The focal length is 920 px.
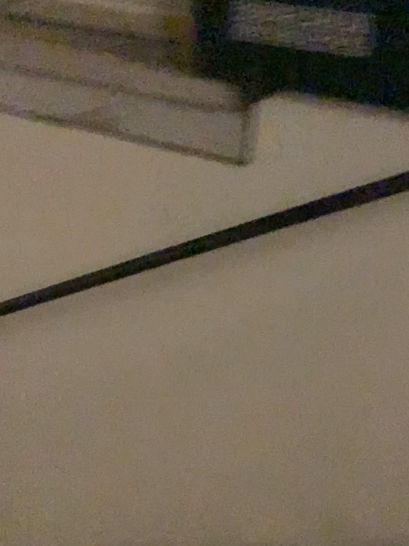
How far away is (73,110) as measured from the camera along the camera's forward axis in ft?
6.41

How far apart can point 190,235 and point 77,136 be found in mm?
331

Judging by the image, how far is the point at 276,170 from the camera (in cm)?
179

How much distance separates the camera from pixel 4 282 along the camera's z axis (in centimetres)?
226

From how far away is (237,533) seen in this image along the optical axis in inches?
87.5

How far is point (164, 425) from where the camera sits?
7.21 feet

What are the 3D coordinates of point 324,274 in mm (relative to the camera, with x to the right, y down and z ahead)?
(240, 2, 1831)

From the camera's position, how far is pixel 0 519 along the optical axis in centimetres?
264

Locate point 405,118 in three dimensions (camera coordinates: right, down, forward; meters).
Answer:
(0.35, -0.27, 1.60)

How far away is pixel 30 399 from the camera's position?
2.39 metres

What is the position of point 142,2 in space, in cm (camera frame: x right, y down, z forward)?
(-13, -59, 202)

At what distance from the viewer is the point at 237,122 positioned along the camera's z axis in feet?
5.89

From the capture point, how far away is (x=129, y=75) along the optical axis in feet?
6.15
